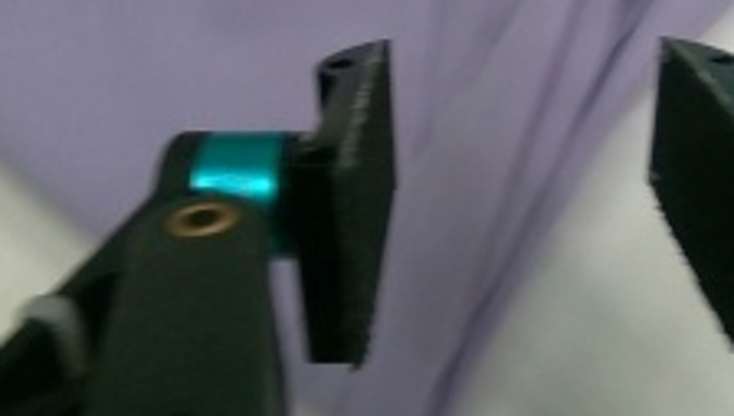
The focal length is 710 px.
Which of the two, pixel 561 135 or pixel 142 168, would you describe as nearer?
pixel 561 135

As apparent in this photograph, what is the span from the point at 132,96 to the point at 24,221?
39 mm

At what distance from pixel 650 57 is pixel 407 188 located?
0.201 feet

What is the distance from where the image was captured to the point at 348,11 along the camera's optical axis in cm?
17.8

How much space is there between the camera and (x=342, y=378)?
143 mm

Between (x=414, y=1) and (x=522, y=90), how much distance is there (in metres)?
0.038

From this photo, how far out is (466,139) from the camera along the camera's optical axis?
153 millimetres

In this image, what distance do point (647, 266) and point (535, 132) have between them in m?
0.035

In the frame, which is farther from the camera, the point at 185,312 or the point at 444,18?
the point at 444,18

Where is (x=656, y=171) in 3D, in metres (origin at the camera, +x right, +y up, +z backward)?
(0.047, 0.006, -0.111)

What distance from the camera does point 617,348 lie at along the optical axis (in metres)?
0.129

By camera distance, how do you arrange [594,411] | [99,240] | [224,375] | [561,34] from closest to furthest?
1. [224,375]
2. [594,411]
3. [561,34]
4. [99,240]

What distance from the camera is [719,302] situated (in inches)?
3.48

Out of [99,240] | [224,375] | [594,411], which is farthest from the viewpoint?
[99,240]

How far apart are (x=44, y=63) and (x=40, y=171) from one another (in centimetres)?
3.4

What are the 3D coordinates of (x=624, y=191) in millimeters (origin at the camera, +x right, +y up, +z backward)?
(53, 3, -142)

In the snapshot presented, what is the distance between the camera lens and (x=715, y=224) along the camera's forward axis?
87 millimetres

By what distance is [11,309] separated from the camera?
17.4cm

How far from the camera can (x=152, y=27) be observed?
199 mm

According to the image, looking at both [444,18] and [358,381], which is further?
[444,18]

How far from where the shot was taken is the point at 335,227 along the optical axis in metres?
0.081

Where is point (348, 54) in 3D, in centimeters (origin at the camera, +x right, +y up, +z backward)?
(-0.3, 2.4, -11.0)

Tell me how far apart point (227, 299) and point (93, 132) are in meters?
0.141
